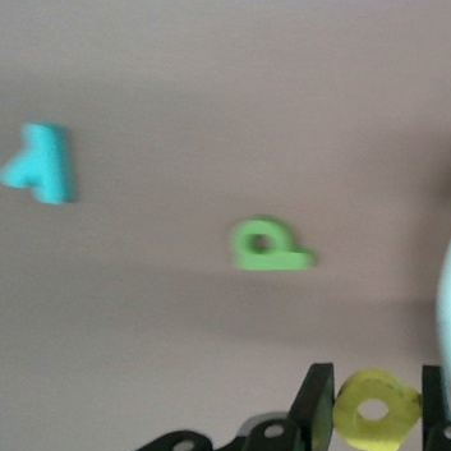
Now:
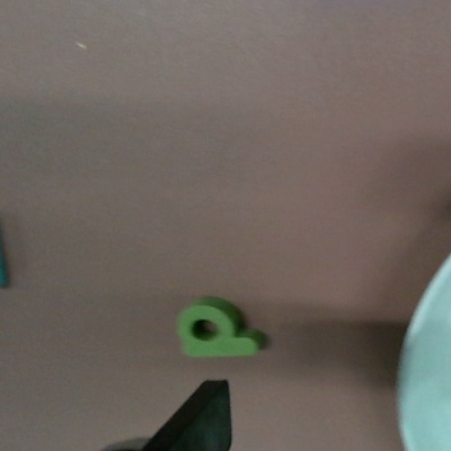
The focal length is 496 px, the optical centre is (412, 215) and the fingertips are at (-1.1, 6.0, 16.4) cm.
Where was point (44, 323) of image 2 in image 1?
[109, 236]
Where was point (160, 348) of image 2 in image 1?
[218, 261]
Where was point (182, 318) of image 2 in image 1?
[238, 233]
